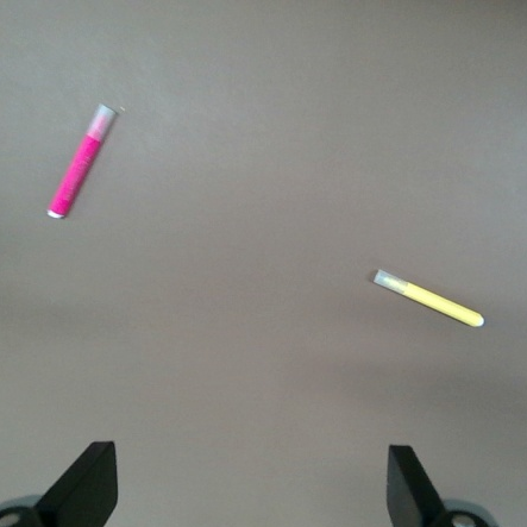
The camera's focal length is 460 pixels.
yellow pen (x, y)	<428, 299>
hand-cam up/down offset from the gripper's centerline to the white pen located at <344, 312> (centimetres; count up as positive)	No white pen visible
